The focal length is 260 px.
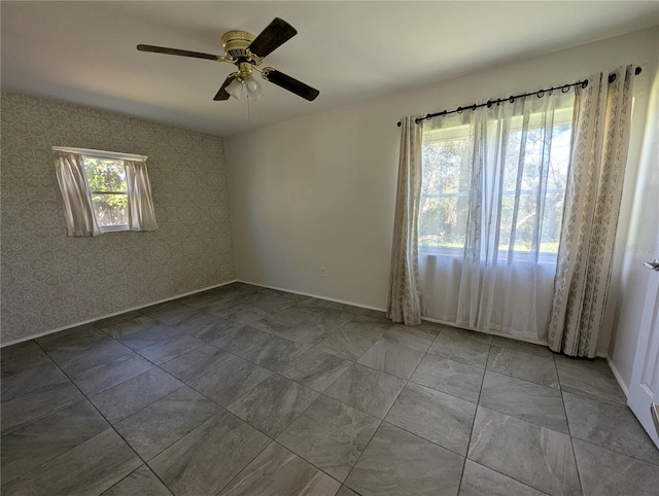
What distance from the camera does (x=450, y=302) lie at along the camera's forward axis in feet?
9.11

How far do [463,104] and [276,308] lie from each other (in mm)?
3102

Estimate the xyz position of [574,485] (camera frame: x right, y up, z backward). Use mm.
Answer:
(1137, -1103, -1201)

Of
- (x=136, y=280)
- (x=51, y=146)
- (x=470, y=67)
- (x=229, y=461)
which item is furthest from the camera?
(x=136, y=280)

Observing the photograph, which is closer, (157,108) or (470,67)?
(470,67)

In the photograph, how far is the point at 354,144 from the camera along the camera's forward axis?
3111mm

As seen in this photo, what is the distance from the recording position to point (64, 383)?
2.02 m

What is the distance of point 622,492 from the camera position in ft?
3.81

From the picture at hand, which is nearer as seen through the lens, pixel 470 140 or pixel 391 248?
pixel 470 140

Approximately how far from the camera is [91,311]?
3119 millimetres

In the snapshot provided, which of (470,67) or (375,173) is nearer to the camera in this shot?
(470,67)

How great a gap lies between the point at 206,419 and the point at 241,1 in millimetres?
2520

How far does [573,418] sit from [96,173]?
4875mm

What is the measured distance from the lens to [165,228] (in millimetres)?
3754

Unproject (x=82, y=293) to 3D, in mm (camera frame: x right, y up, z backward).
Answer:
(-2906, -540, -3045)

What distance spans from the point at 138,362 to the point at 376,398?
2.08 metres

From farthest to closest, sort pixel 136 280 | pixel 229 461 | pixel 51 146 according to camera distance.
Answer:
1. pixel 136 280
2. pixel 51 146
3. pixel 229 461

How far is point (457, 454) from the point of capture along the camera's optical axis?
1370 millimetres

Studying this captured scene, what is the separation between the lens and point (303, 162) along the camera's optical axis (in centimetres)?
357

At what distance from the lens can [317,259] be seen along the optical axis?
146 inches

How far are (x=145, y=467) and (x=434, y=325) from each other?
2.57 metres

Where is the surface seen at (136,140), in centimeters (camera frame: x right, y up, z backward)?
(-253, 141, -338)

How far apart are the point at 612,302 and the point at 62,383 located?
439cm
